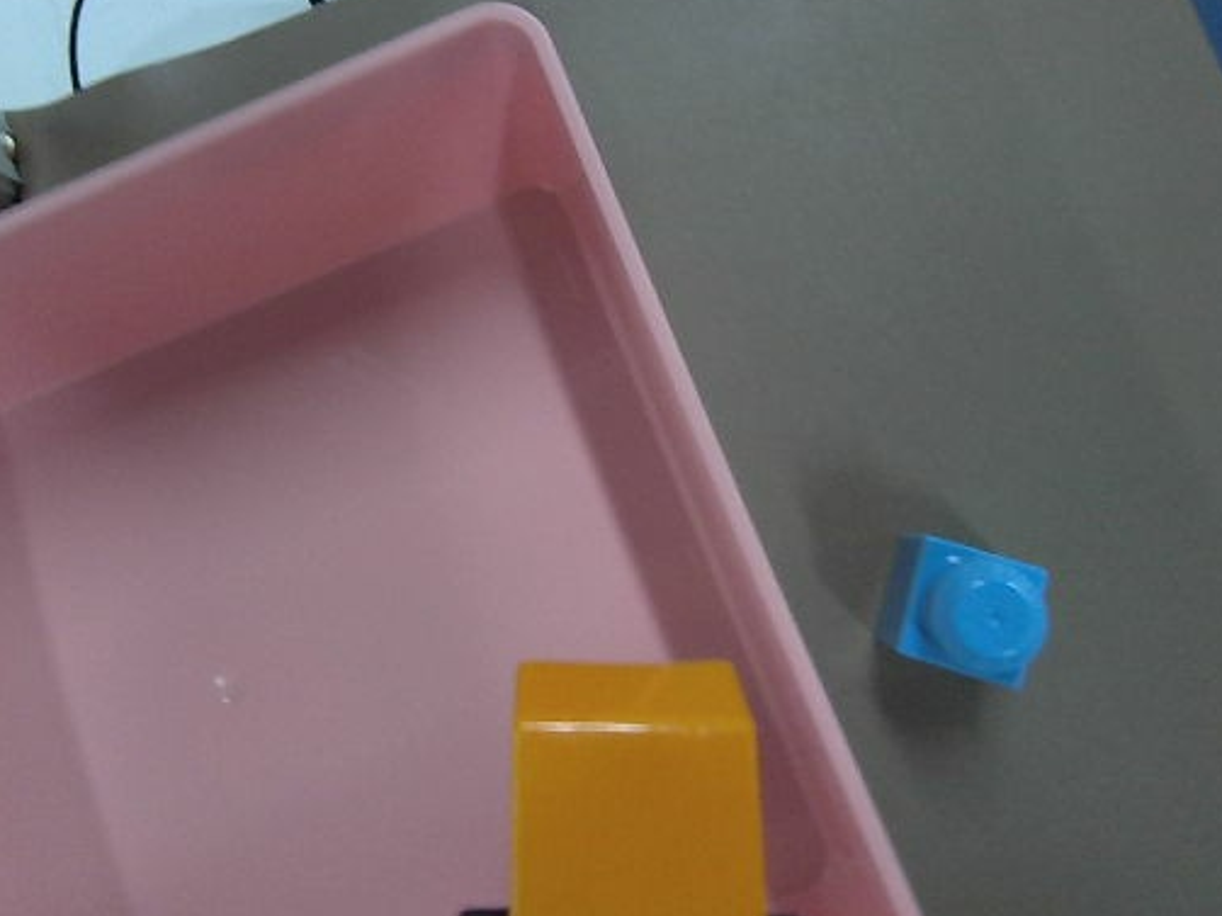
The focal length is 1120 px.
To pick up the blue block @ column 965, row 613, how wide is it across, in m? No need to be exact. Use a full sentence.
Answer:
The span of the blue block @ column 965, row 613 from edge to edge is 0.03 metres.
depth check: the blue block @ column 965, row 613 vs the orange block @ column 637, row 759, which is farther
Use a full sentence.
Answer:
Between the blue block @ column 965, row 613 and the orange block @ column 637, row 759, the greater distance from the camera belongs to the blue block.
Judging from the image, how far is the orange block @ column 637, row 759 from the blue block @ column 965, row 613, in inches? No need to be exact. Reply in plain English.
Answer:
Straight-line distance, the orange block @ column 637, row 759 to the blue block @ column 965, row 613: 7 inches.
